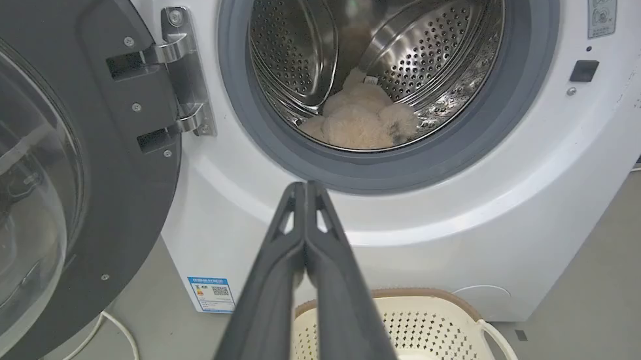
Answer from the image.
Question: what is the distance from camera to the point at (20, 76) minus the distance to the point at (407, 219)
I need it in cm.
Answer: -23.2 centimetres

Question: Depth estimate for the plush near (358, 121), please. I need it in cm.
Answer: 52.5 centimetres

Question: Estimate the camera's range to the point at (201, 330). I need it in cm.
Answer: 60.8 centimetres

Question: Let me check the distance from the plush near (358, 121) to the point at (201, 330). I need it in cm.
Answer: 48.9 centimetres

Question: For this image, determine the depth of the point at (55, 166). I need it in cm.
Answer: 24.1 centimetres

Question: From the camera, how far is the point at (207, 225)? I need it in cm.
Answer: 45.4 centimetres

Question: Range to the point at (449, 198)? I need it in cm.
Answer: 42.9 centimetres

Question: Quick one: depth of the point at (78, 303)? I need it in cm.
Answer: 33.3 centimetres

